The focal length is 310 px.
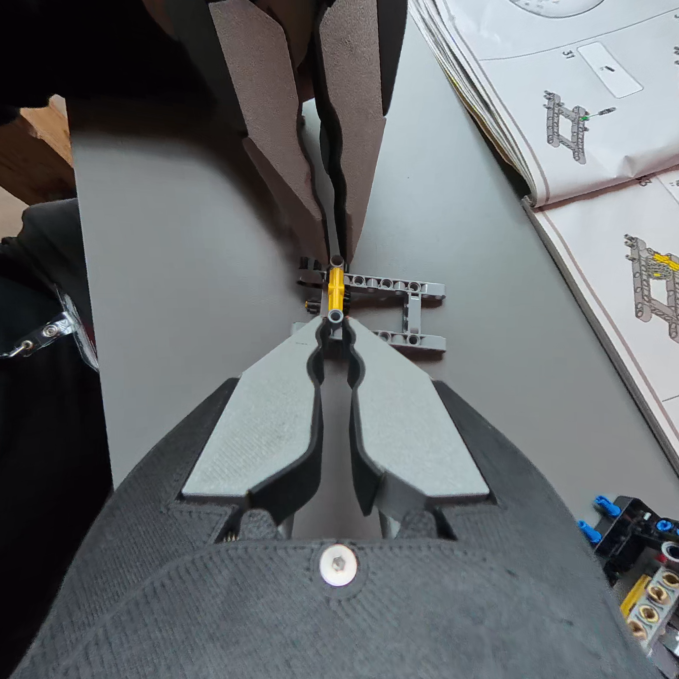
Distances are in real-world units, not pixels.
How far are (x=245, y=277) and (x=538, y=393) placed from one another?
182 millimetres

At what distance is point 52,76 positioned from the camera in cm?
21.6

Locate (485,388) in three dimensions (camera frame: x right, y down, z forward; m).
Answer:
(0.080, 0.027, 0.172)

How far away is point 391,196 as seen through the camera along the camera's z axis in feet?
0.69

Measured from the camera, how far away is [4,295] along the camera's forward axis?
24.0 cm

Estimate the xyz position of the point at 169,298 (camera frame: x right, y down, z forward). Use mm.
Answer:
(-106, -25, 196)

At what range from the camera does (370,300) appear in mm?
190

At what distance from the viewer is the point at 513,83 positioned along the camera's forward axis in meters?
0.22

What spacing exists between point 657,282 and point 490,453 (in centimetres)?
19.0

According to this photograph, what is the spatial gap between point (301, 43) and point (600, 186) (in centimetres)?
18.5

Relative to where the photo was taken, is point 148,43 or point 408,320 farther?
point 148,43

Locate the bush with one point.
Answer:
[336,317]

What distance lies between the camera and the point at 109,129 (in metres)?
0.24

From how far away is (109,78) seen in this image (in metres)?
0.22

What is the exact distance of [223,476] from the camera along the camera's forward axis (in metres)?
0.07

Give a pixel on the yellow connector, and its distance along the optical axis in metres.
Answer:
(336,294), 0.155 metres

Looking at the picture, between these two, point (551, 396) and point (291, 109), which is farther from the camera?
point (551, 396)

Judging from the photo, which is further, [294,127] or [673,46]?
[673,46]

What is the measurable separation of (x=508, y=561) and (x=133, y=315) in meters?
0.22
